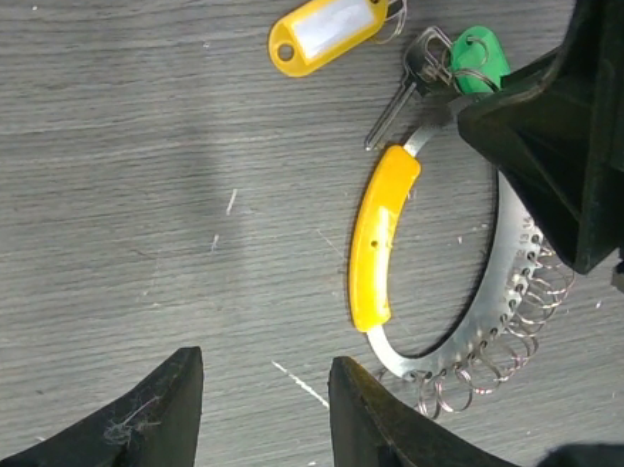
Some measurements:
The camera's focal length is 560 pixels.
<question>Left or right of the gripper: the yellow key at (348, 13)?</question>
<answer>My answer: right.</answer>
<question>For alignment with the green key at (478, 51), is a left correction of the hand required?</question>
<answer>no</answer>
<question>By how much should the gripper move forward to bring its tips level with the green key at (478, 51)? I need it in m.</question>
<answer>Something like 0.137 m.</answer>
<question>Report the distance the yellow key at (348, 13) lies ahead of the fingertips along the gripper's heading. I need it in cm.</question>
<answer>Estimated 13.1 cm.</answer>
